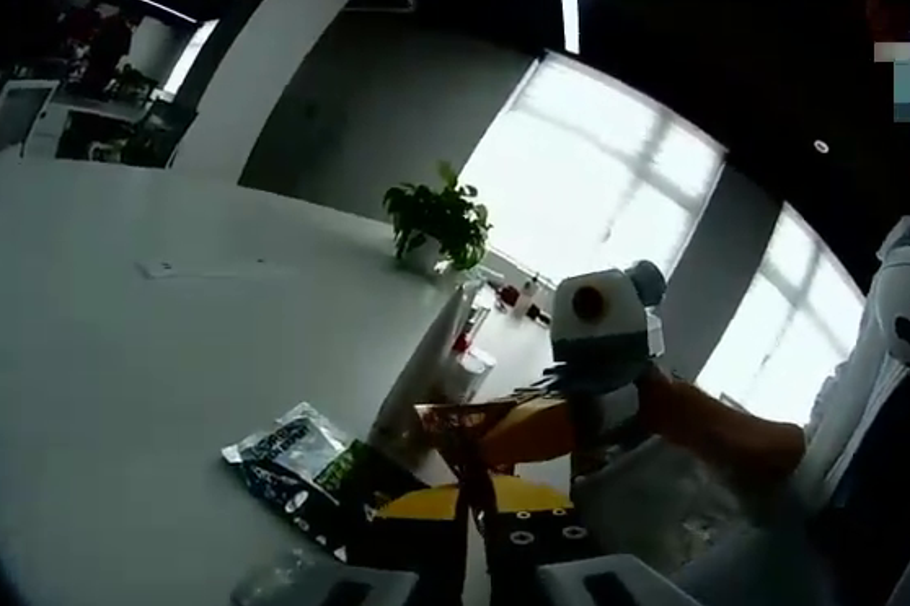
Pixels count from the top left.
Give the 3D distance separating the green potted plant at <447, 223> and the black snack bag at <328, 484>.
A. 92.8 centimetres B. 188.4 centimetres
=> A
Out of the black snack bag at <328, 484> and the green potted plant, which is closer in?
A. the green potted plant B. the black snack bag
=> B
